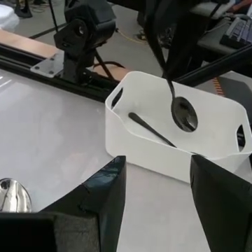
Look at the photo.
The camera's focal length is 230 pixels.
[request] Approach-axis distance from fingertips to the black spoon located at (180,105), please. Report lengths in cm. Digits only.
[reply] 27.3
[request] Check whether the end effector's approach axis comes within 3 cm of the black spoon located at (180,105).
[reply] No
